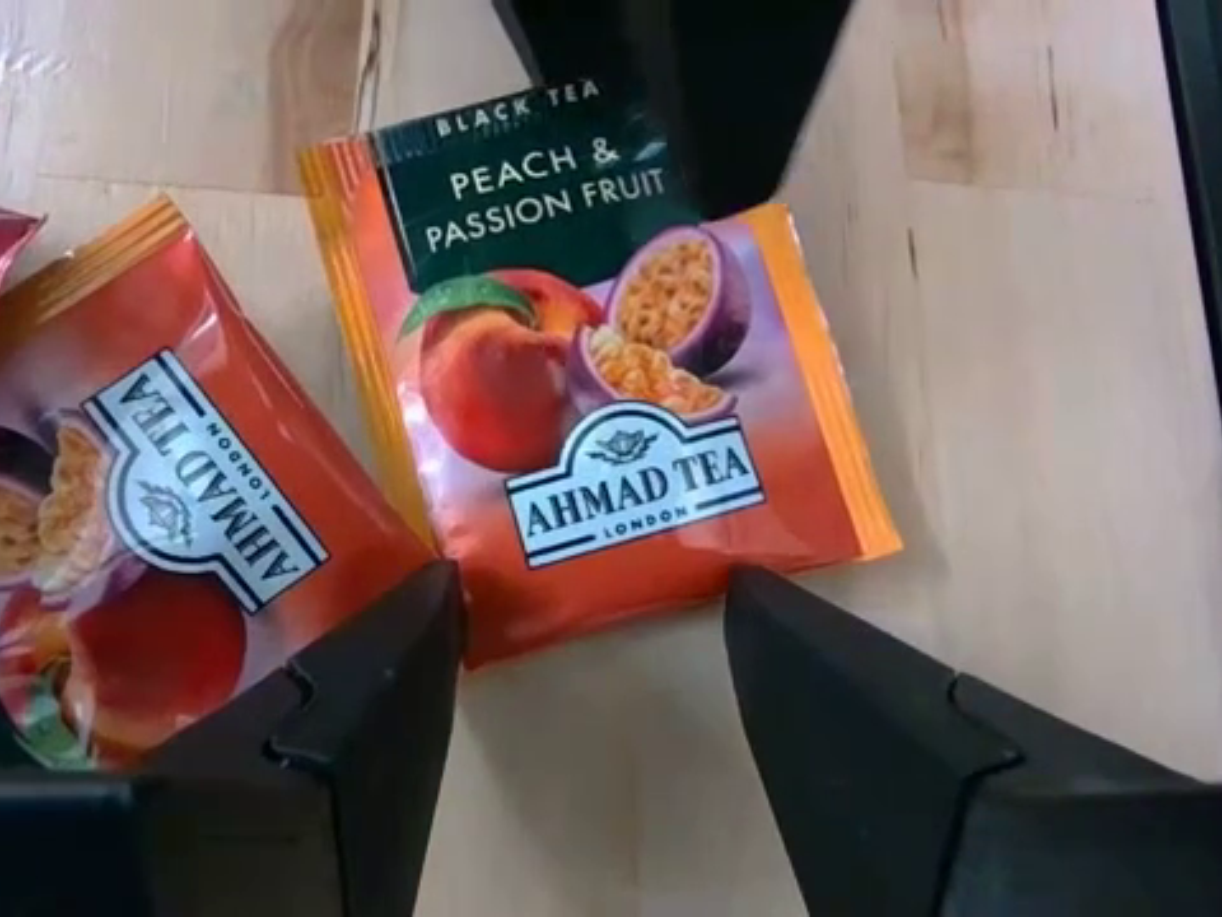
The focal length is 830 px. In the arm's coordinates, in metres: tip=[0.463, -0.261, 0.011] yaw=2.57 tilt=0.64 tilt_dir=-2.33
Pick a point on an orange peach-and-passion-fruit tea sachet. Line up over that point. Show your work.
Orange peach-and-passion-fruit tea sachet: at (602, 383)
Where the gripper would land: (607, 609)
Gap right in the picture ~ -0.003 m
Gap up in the picture ~ 0.028 m
Picture right, in the arm's axes = (cos(yaw), sin(yaw)) = (cos(2.57), sin(2.57)) = (-0.841, 0.541)
Picture up, in the arm's axes = (-sin(yaw), cos(yaw)) = (-0.541, -0.841)
Move = gap right * picture right + gap up * picture up = -0.003 * (-0.841, 0.541) + 0.028 * (-0.541, -0.841) = (-0.013, -0.025) m
Target = tip + move = (0.463, -0.261) + (-0.013, -0.025) = (0.450, -0.286) m
Distance to move = sqrt((-0.013)**2 + (-0.025)**2) = 0.028 m
Already lined up (within 0.02 m)? 0.028 >= 0.02, so no
